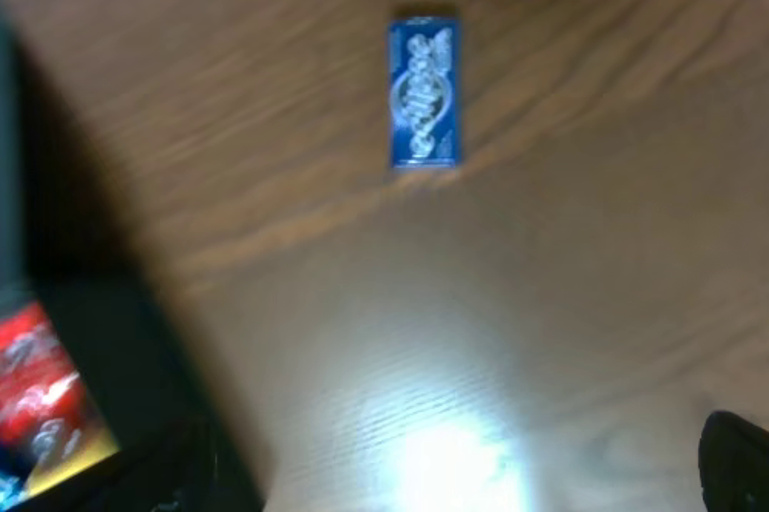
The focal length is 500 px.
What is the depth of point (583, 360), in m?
0.304
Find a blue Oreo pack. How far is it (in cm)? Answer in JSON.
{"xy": [426, 140], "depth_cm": 26.8}
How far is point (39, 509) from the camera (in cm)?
6.4
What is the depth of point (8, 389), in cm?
27.1
